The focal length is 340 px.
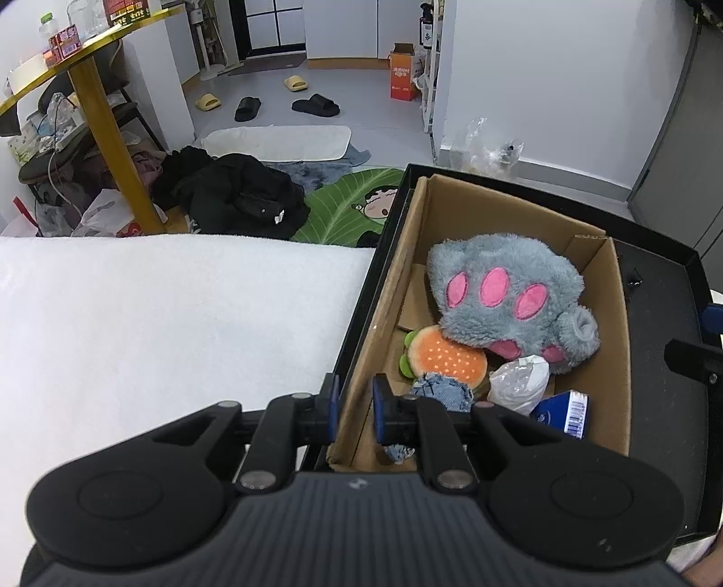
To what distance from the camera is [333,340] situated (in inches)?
10.29

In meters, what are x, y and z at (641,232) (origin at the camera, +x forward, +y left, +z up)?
(0.288, -0.340, 0.082)

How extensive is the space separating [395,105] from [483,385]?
160.0 centimetres

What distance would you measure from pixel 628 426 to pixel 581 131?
1240 mm

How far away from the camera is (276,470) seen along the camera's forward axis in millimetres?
64

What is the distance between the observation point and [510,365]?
0.19 metres

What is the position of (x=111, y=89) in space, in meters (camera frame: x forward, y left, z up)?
(0.768, 0.869, 0.750)

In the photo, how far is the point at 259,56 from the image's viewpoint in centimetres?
212.1

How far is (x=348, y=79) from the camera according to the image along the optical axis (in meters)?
1.67

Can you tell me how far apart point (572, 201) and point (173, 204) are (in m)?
1.13

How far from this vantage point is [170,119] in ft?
3.64

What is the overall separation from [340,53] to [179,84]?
1.13m

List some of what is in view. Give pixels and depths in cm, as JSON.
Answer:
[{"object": "paw plush", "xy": [506, 298], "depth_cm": 20.2}, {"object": "cardboard box", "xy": [619, 361], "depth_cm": 15.1}]

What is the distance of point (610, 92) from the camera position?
737 mm

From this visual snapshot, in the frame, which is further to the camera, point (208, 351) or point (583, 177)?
point (583, 177)

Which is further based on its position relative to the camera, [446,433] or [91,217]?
[91,217]

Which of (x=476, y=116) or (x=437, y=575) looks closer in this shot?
(x=437, y=575)

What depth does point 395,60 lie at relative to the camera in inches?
52.41
